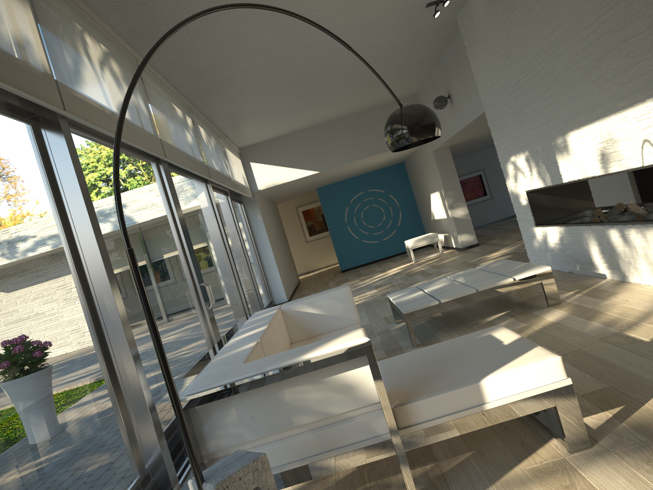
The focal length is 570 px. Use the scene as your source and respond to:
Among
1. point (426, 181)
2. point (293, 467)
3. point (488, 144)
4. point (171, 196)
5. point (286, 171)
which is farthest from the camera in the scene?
point (488, 144)

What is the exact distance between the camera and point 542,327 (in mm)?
3967

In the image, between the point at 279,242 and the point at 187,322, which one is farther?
the point at 279,242

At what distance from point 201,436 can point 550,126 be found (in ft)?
13.7

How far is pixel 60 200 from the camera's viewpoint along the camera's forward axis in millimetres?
2959

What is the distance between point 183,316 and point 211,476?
2.62 metres

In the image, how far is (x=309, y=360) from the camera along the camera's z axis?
83.4 inches

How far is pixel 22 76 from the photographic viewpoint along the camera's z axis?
2.63m

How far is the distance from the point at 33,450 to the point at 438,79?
792 centimetres

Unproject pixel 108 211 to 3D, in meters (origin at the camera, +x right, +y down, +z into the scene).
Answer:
(-1.30, -0.16, 3.37)

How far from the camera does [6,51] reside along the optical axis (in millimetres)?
2536

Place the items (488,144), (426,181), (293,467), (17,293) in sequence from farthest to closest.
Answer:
(488,144), (426,181), (17,293), (293,467)

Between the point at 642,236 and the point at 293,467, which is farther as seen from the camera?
the point at 642,236

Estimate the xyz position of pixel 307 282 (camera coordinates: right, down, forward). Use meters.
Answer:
(-0.49, 1.14, 14.30)

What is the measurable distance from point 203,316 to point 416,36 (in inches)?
171

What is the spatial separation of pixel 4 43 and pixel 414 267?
8.43 metres

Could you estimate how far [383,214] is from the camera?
14.1m

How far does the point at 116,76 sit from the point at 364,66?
162 inches

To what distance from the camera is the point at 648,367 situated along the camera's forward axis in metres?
2.75

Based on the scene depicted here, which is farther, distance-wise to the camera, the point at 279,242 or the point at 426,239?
the point at 279,242

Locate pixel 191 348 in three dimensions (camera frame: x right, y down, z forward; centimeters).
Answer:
(-100, 82, 419)

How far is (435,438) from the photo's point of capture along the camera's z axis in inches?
84.9

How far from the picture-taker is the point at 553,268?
19.6 feet
